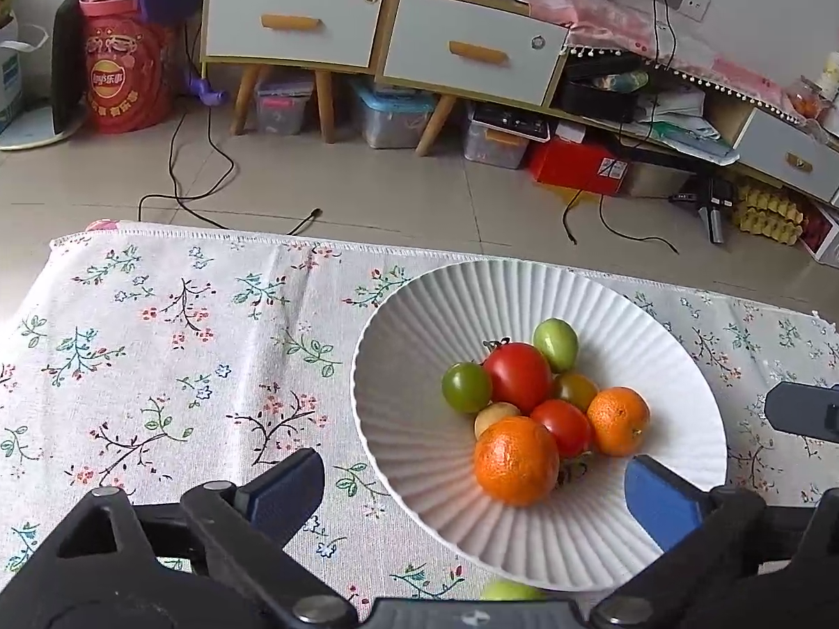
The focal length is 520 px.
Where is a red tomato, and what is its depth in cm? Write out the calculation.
Position in the image: (519, 373)
Edges: (492, 386), (550, 369)
Span in the image = sqrt((550 - 492)^2 + (386 - 369)^2) = 60 px
True span ≈ 3.2 cm
Distance = focal length * true span / span in the image = 520 * 3.2 / 60 = 27.7 cm
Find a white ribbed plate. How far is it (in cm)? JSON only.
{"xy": [581, 539], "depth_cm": 22.3}
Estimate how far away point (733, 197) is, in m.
1.337
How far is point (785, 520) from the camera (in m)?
0.085
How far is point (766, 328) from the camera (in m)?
0.444
